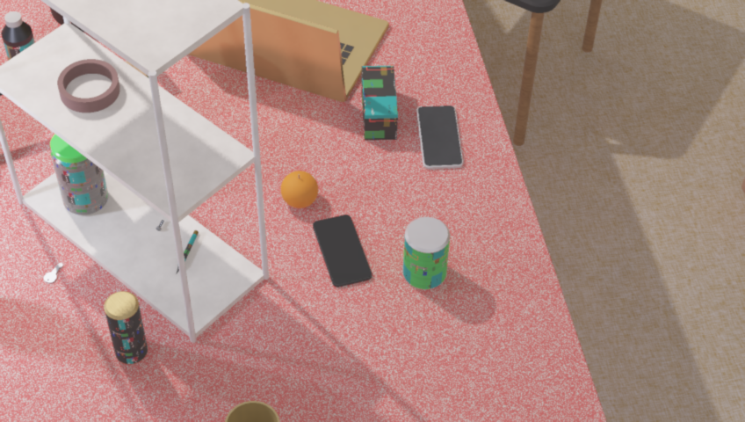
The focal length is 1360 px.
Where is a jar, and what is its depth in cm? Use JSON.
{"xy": [77, 178], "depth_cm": 227.7}
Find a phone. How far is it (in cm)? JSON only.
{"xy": [342, 251], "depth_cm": 232.4}
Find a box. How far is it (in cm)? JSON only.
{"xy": [379, 103], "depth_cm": 246.1}
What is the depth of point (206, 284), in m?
2.271
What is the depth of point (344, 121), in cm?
252.3
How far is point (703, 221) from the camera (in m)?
3.166
